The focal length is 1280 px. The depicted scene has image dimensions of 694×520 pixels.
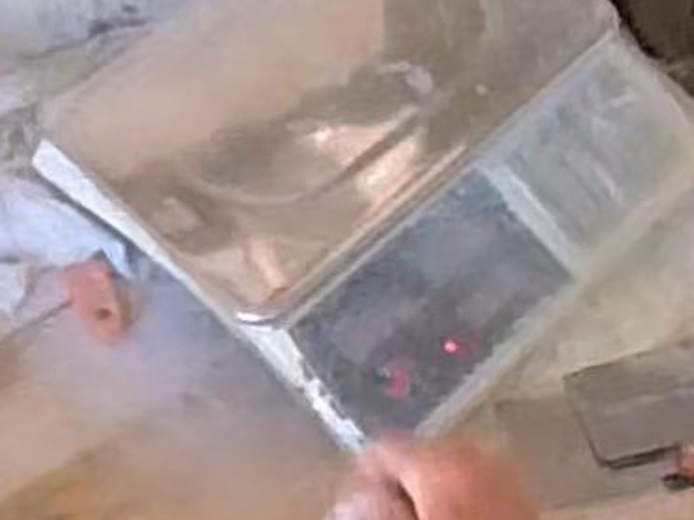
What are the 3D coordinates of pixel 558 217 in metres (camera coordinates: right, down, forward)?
(0.134, -0.027, 0.809)

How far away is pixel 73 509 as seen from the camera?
774 millimetres

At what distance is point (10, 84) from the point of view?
0.910 metres

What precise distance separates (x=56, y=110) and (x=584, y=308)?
14.08 inches

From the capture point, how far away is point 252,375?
795mm

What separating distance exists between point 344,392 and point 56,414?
0.641 feet

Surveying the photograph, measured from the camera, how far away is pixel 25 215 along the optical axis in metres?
0.872

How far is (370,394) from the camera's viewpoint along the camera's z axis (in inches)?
29.52

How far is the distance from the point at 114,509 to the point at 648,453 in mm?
321

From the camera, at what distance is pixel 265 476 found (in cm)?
76.1

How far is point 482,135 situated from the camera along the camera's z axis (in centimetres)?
79.4

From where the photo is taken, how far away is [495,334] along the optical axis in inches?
30.64

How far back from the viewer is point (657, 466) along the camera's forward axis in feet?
2.489

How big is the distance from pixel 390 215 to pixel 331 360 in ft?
0.319

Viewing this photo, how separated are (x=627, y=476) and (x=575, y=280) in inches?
5.05

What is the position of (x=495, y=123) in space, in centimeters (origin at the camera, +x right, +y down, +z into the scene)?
(9.2, -8.5, 79.6)

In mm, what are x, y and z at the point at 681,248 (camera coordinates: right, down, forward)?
(219, -7, 832)
